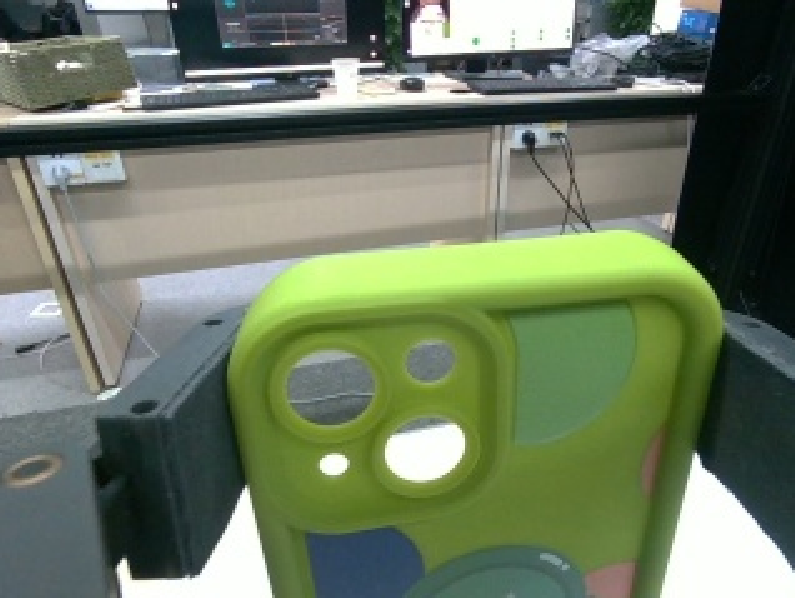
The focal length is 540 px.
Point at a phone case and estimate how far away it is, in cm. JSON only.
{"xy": [476, 479], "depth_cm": 8.2}
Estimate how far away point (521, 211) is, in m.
1.707
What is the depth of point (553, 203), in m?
1.717
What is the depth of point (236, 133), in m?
0.937
